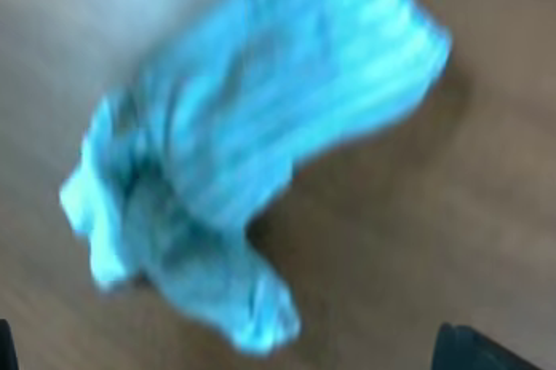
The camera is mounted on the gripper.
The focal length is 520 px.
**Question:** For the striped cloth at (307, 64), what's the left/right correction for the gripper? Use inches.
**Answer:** right 1.0

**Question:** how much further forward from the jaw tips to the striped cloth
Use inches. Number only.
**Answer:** 4.7

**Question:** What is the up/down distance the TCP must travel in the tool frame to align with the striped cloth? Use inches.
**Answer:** up 0.9

